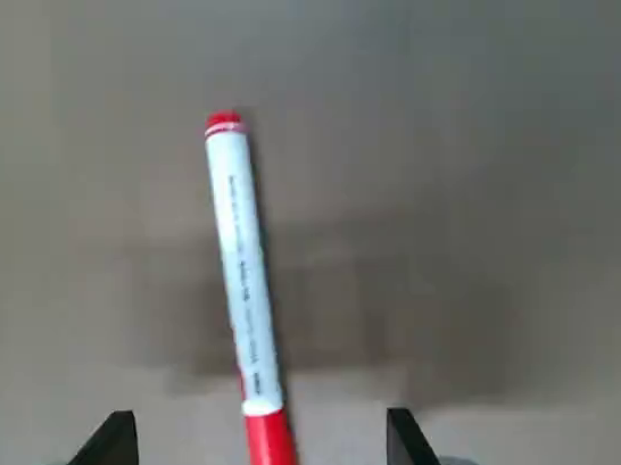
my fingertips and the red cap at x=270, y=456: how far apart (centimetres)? 1.0
